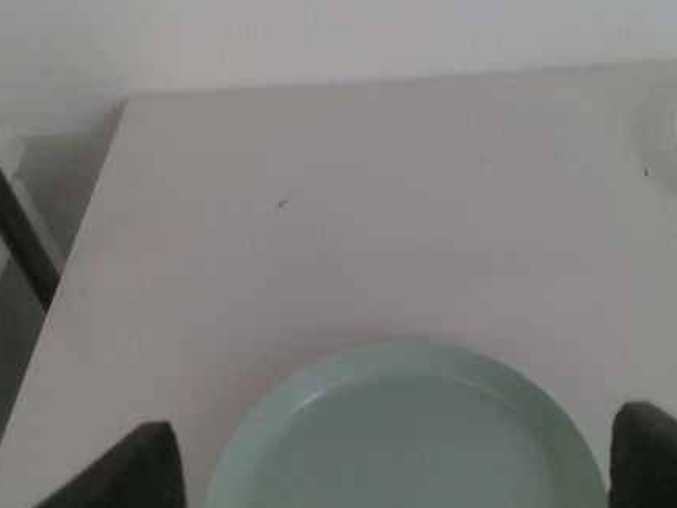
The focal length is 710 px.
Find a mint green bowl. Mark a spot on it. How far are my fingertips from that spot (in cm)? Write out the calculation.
Where the fingertips would meet: pixel (402, 467), depth ≈ 11.9 cm
Mint green bowl: pixel (403, 458), depth ≈ 36.1 cm
Ahead = object depth - fingertip depth = 36.1 - 11.9 = 24.2 cm
Right of the fingertips ≈ 0.9 cm
Down from the fingertips ≈ 5.8 cm
Straight-line distance = √(ahead² + right² + down²) = √(24.2² + 0.9² + 5.8²) = 24.9 cm
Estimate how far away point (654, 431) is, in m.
0.102
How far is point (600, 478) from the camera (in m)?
0.328
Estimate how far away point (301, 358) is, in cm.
41.6
